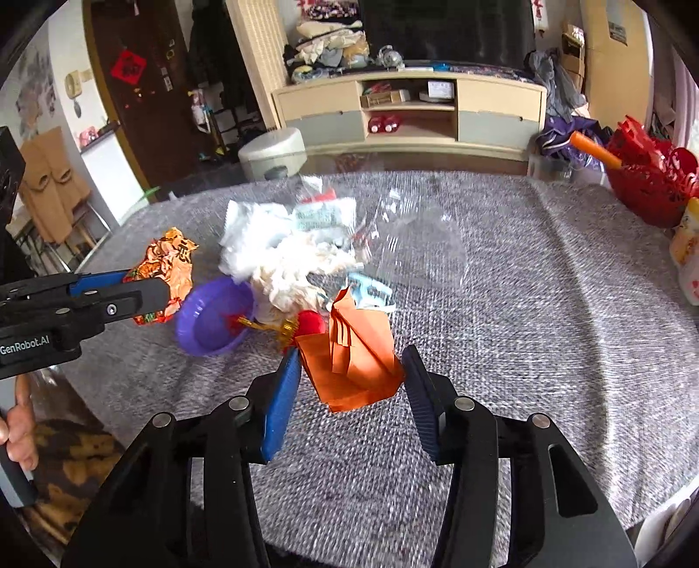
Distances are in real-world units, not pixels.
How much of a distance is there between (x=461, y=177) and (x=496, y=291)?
19.3 cm

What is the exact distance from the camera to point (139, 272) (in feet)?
0.407

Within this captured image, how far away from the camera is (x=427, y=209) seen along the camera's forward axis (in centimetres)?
26.9

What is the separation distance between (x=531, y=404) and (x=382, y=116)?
159.8 centimetres

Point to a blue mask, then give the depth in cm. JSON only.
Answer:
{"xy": [369, 289], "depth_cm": 20.2}

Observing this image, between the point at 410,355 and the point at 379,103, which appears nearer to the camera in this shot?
the point at 410,355

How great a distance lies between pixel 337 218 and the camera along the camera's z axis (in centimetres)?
23.9

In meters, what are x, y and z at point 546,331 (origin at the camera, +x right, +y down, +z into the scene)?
(0.143, 0.031, 0.154)

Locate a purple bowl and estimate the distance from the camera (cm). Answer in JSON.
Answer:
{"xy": [214, 317], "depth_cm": 21.1}

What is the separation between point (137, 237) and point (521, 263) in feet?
1.908

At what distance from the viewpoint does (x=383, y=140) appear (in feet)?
4.304

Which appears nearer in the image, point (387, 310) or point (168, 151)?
point (387, 310)

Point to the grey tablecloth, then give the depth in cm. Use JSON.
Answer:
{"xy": [546, 306], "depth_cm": 16.7}

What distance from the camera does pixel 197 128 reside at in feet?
5.699

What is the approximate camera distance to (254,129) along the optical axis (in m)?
1.702

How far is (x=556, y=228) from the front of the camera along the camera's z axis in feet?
0.714

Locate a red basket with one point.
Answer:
[651, 179]

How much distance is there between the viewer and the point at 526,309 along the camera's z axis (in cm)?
17.0

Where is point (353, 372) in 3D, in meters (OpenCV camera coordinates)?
(0.002, 0.033, 0.102)

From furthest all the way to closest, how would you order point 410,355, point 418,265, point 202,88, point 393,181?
point 202,88 → point 393,181 → point 418,265 → point 410,355

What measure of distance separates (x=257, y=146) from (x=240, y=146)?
0.851 m
